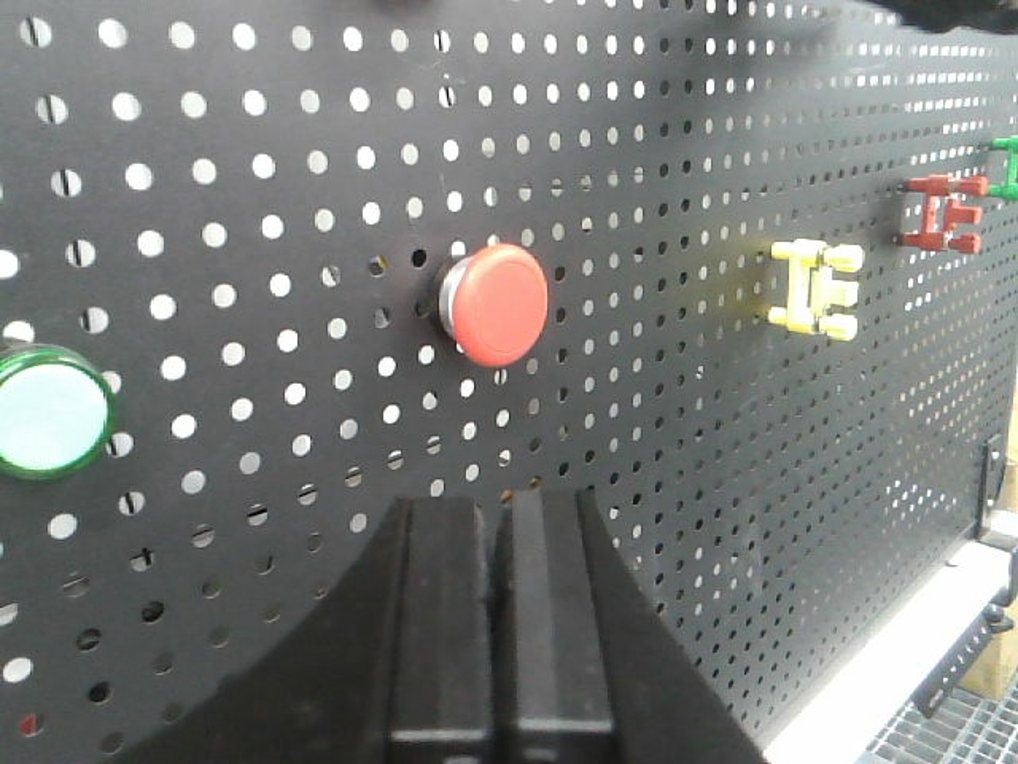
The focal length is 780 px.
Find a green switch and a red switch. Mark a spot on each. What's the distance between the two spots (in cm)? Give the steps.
Green switch: pixel (54, 397), depth ≈ 17.8 cm
Red switch: pixel (493, 295), depth ≈ 23.9 cm
Difference across the image ≈ 10.3 cm
Depth difference = 23.9 − 17.8 = 6.1 cm
Total distance = √(difference across the image² + depth difference²) = √(10.3² + 6.1²) = 12.0 cm
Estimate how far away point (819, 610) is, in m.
0.494
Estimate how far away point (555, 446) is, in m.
0.306
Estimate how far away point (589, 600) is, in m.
0.085
